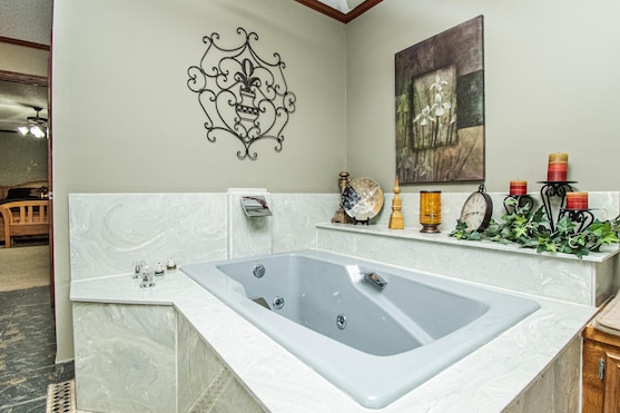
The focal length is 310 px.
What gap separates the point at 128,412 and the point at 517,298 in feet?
5.36

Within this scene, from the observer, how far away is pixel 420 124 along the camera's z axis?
1.98 metres

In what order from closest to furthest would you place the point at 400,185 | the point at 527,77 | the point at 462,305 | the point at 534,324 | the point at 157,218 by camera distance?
the point at 534,324, the point at 462,305, the point at 527,77, the point at 157,218, the point at 400,185

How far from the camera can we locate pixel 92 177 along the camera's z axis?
1.67 meters

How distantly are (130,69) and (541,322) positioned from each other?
7.32ft

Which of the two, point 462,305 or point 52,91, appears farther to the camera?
point 52,91

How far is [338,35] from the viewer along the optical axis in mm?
2576

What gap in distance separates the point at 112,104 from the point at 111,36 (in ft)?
1.20

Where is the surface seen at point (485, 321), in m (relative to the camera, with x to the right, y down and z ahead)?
(0.57, 0.37, 0.95)

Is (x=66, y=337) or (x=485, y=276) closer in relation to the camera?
(x=485, y=276)

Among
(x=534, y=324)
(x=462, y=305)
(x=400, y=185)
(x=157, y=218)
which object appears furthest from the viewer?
(x=400, y=185)

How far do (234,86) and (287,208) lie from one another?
0.92 metres

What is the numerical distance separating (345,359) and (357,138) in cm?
202

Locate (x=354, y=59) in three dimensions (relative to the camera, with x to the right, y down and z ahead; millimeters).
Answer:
(383, -1245, 2539)

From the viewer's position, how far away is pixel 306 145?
2.42 meters

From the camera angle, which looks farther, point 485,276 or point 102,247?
point 102,247

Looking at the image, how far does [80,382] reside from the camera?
4.38 feet

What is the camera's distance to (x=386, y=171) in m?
2.26

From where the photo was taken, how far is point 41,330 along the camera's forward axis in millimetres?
2069

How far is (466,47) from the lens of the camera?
67.2 inches

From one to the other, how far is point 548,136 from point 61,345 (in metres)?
2.67

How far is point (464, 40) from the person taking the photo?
172 centimetres

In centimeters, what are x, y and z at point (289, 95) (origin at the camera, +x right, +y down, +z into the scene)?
(-15, -85, 232)
